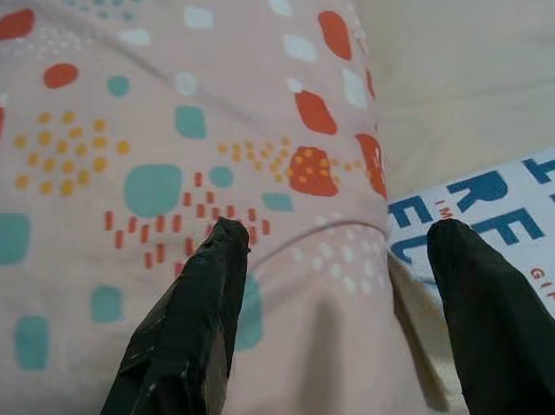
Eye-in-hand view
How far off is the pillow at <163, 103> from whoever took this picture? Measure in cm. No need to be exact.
Approximately 23 centimetres.
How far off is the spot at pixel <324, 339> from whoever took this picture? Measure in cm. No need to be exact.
Approximately 19 centimetres.
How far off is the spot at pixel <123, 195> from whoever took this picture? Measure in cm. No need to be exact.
Approximately 20 centimetres.
